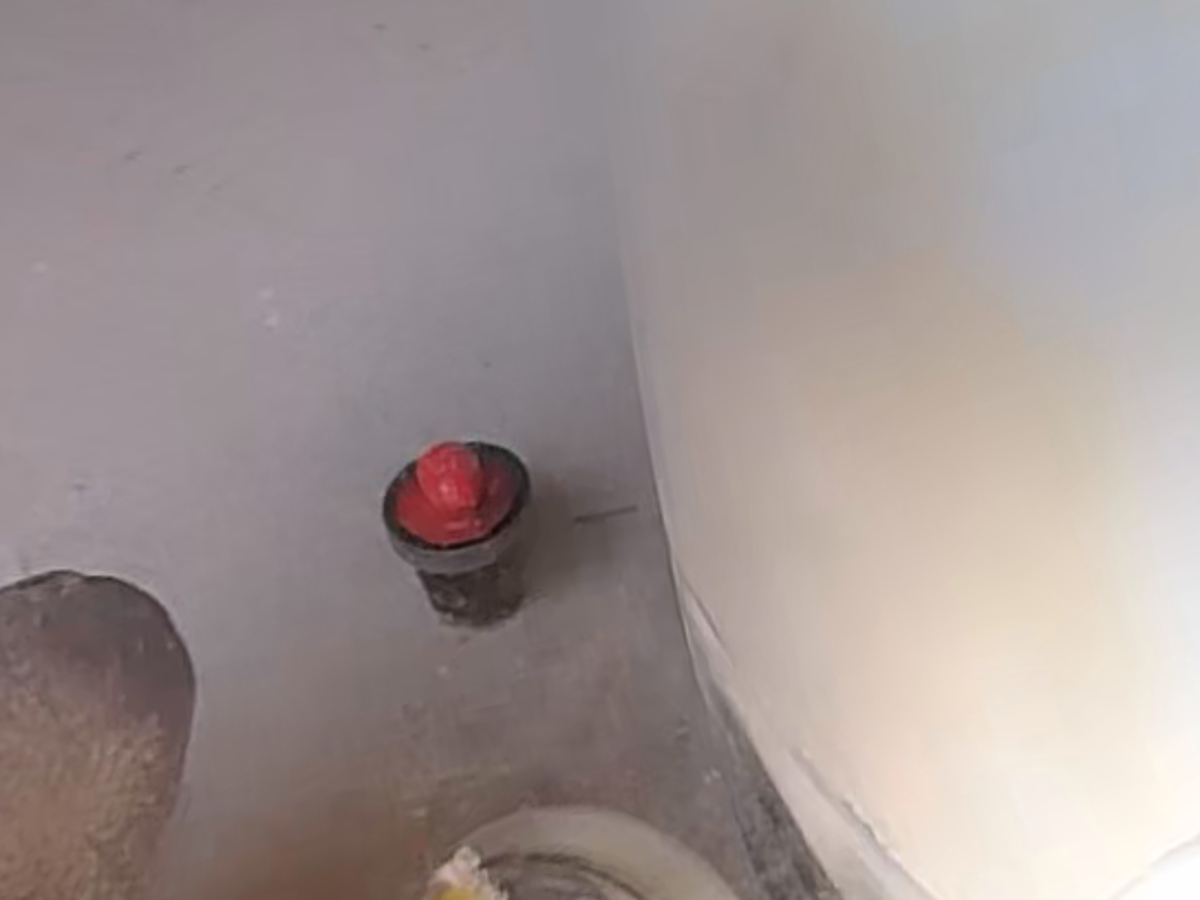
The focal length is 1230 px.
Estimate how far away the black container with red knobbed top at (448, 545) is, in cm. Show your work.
Opposite edges: (456, 440), (456, 625)
Real size ≈ 13.1 cm
Apparent size = 625 - 440 = 185 px
Distance from the camera = focal length · real size / apparent size = 1230 · 13.1 / 185 = 87.1 cm
